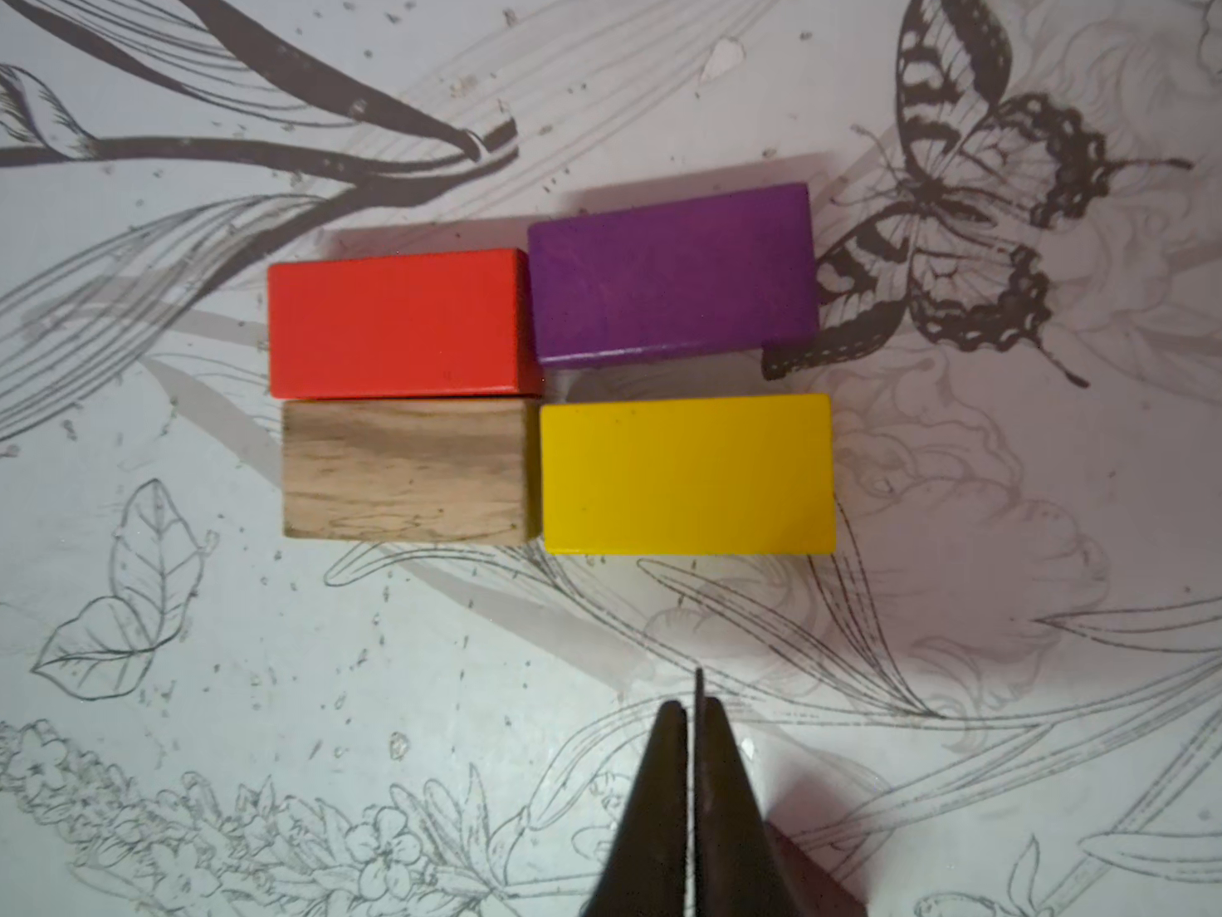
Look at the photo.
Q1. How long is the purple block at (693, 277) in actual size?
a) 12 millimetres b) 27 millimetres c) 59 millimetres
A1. c)

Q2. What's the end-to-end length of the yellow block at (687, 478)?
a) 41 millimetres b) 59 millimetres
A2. b)

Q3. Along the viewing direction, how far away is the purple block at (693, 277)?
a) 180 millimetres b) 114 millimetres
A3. b)

